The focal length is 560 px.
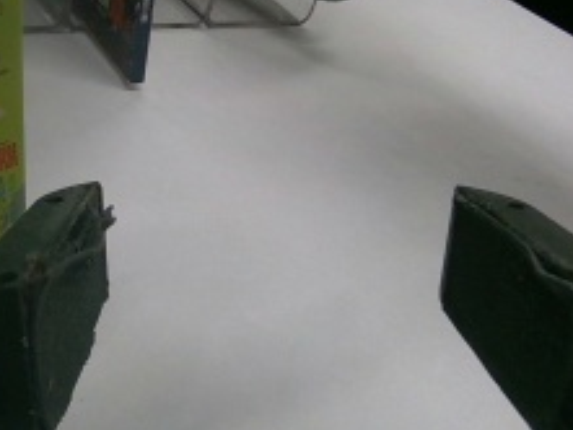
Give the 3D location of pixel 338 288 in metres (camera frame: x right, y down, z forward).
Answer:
(0.016, 0.024, 0.188)

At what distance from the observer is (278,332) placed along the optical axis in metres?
0.16

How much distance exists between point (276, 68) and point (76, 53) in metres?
0.10

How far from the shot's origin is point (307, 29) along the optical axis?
34.2 cm

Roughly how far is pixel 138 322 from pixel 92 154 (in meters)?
0.07

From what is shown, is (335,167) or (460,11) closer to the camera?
(335,167)

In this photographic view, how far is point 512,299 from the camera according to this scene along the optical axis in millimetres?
87

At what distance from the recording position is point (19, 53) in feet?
0.31

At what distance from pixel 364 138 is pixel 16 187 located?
0.18 meters

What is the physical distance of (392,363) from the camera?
173 millimetres

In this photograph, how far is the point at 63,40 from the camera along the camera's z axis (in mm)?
232

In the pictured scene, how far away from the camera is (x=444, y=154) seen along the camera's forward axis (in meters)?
0.29

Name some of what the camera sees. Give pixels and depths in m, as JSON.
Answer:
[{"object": "rack", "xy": [242, 3], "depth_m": 0.328}]

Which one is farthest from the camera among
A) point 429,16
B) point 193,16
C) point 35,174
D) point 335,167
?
point 429,16

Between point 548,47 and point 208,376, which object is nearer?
point 208,376

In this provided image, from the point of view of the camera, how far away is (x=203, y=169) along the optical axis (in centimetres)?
20.5

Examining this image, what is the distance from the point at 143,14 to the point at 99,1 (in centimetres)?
3.7

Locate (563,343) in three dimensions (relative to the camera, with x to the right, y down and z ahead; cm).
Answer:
(3.4, 1.6, 7.6)
